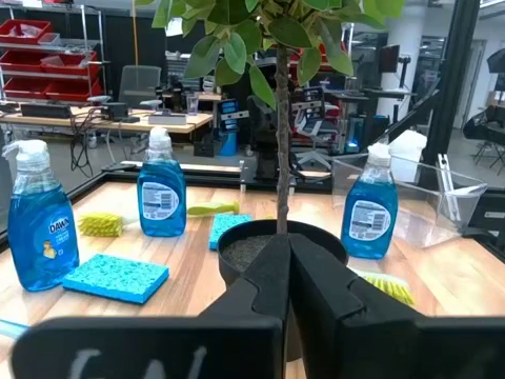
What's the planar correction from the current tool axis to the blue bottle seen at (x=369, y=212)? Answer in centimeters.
Right 14.4 centimeters; down 13.4 centimeters
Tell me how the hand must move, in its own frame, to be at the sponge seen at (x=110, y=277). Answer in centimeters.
Left 18.4 centimeters; down 17.2 centimeters; forward 24.1 centimeters
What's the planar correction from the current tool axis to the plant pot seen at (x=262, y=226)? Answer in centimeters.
Left 0.8 centimeters; down 10.4 centimeters
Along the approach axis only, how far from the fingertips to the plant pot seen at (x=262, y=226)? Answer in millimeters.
Approximately 237 millimeters
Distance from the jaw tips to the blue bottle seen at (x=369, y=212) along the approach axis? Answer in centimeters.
Approximately 34.6 centimeters
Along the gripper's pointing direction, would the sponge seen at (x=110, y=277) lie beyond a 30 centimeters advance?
No
